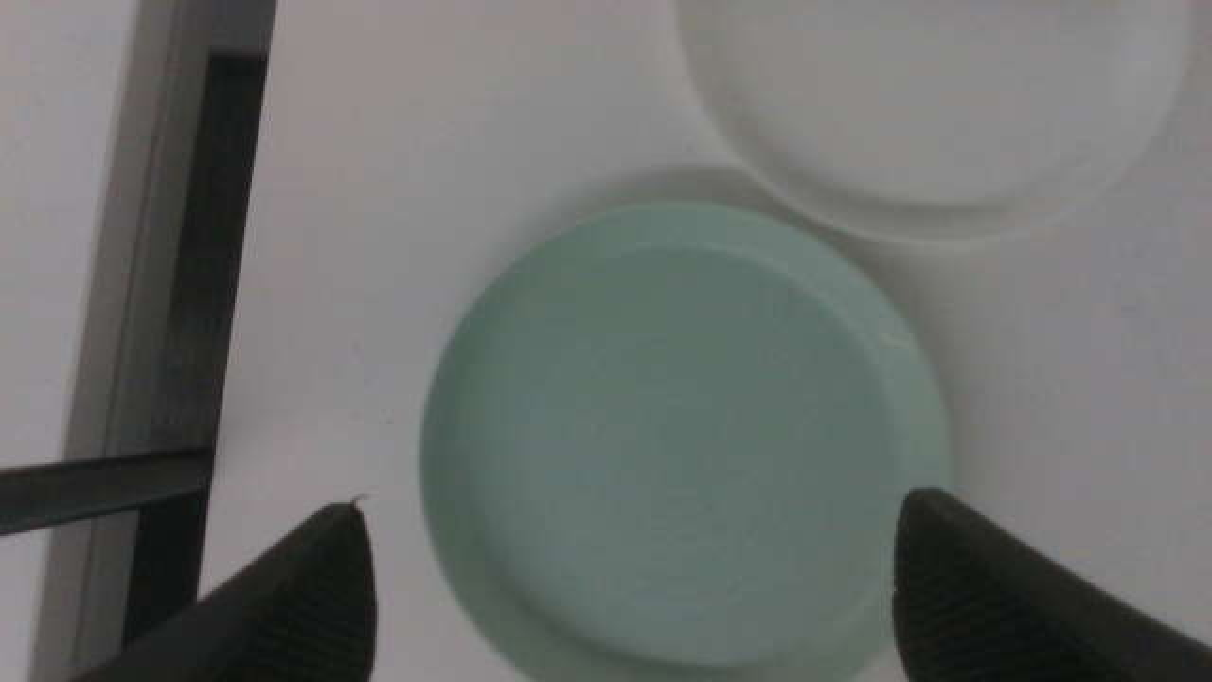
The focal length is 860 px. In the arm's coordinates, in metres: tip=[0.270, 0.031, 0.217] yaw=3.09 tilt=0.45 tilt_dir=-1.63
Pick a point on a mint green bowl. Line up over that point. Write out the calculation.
Mint green bowl: pixel (686, 442)
Where the gripper would land: (620, 472)
Error right in the image ~ 0.024 m
Error up in the image ~ 0.011 m
Image right, in the arm's axes = (cos(yaw), sin(yaw)) = (cos(3.09), sin(3.09)) = (-0.999, 0.052)
Image up, in the arm's axes = (-sin(yaw), cos(yaw)) = (-0.052, -0.999)
Move = error right * image right + error up * image up = 0.024 * (-0.999, 0.052) + 0.011 * (-0.052, -0.999) = (-0.025, -0.010) m
Goal = tip + move = (0.270, 0.031) + (-0.025, -0.010) = (0.245, 0.021) m
Distance to move = sqrt((-0.025)**2 + (-0.010)**2) = 0.027 m
Lined up to begin with (within 0.02 m)? 0.027 >= 0.02, so no
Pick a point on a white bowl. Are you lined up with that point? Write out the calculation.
White bowl: pixel (940, 105)
Where the gripper would land: (620, 472)
Error right in the image ~ 0.125 m
Error up in the image ~ 0.136 m
Image right, in the arm's axes = (cos(yaw), sin(yaw)) = (cos(3.09), sin(3.09)) = (-0.999, 0.052)
Image up, in the arm's axes = (-sin(yaw), cos(yaw)) = (-0.052, -0.999)
Move = error right * image right + error up * image up = 0.125 * (-0.999, 0.052) + 0.136 * (-0.052, -0.999) = (-0.132, -0.129) m
Goal = tip + move = (0.270, 0.031) + (-0.132, -0.129) = (0.138, -0.098) m
Distance to move = sqrt((-0.132)**2 + (-0.129)**2) = 0.185 m
Lined up (within 0.02 m)? 0.185 >= 0.02, so no
